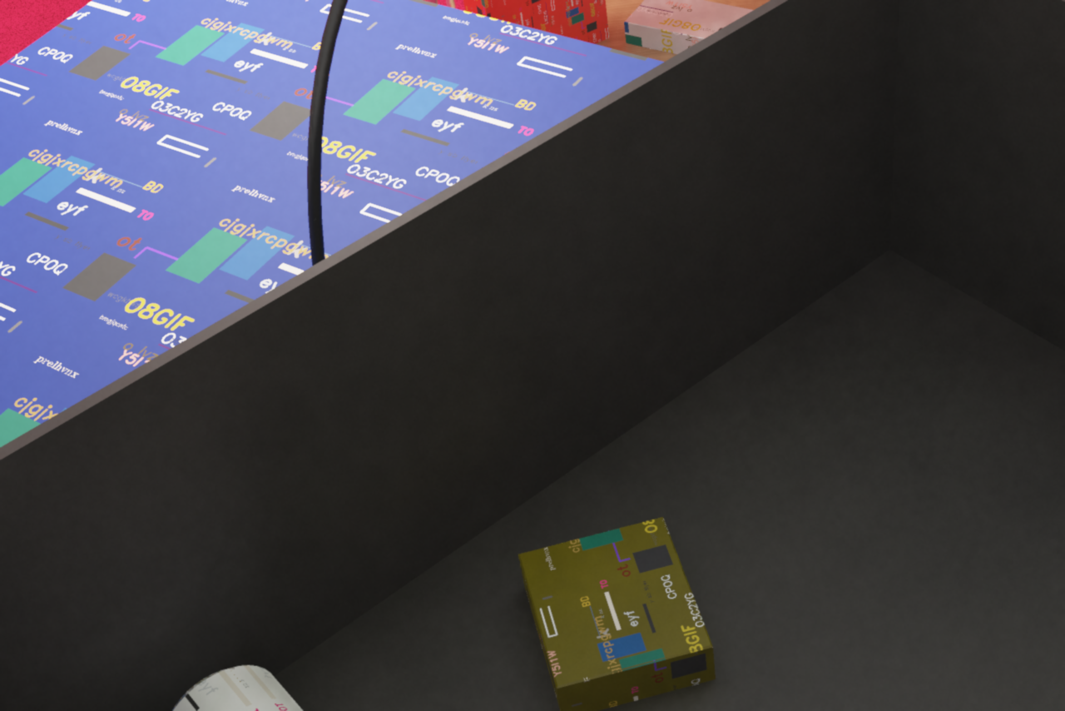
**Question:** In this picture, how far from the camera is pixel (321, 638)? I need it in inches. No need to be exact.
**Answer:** 32 inches

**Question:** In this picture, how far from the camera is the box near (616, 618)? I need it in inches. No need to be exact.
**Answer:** 31 inches

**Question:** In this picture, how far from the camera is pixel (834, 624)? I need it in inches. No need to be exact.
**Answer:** 31 inches

